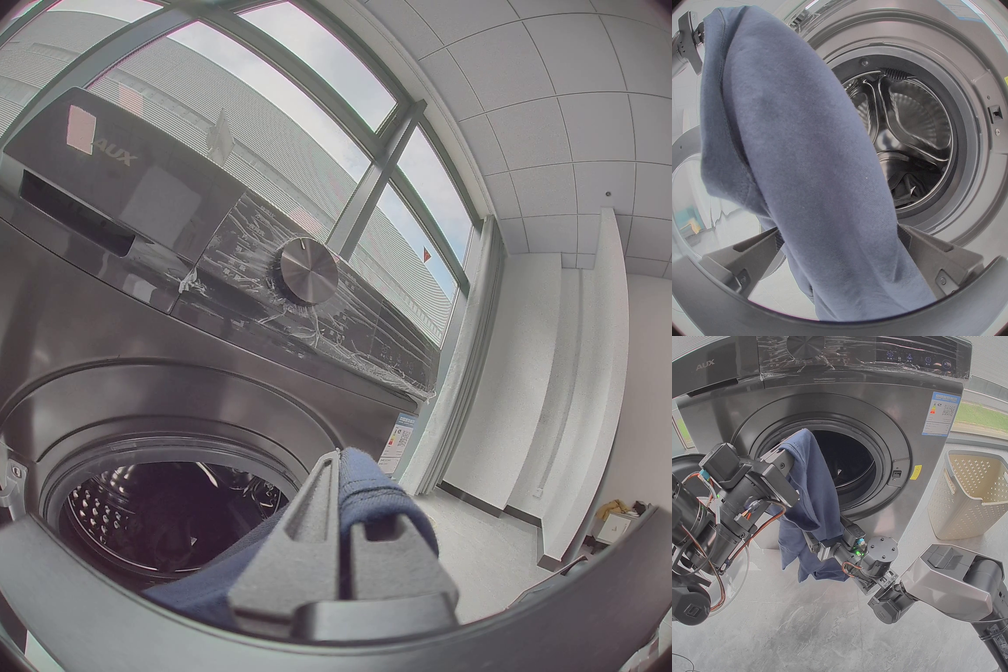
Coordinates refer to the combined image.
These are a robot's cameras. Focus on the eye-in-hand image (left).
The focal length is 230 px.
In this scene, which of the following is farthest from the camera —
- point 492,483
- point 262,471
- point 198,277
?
point 492,483

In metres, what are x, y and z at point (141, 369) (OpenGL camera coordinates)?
(-0.141, -0.024, -0.133)

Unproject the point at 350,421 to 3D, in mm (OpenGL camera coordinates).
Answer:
(17, -101, -258)

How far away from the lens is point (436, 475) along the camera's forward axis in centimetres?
172.1

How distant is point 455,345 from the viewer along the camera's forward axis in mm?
1884

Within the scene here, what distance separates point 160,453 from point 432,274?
1955 millimetres

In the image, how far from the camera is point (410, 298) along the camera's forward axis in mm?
1580

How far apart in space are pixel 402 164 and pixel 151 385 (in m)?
1.82

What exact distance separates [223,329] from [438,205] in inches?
82.33

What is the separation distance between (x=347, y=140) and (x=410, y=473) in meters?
2.42

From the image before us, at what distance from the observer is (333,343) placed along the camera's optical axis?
21.8cm

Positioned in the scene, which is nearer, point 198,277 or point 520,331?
point 198,277

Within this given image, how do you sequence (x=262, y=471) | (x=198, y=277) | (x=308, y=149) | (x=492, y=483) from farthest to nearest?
(x=492, y=483) > (x=308, y=149) > (x=262, y=471) > (x=198, y=277)

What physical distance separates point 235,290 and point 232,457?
0.482 ft

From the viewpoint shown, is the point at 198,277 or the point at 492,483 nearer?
the point at 198,277

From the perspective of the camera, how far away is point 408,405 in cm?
32.4

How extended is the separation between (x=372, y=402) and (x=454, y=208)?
231.4 cm

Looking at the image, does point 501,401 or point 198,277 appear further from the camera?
point 501,401

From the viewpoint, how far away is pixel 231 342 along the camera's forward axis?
0.546ft

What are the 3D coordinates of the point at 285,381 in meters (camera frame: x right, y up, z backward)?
(-0.045, -0.041, -0.201)

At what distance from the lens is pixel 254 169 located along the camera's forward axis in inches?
32.57

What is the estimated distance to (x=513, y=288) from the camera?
85.72 inches

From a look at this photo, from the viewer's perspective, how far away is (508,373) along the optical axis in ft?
6.41
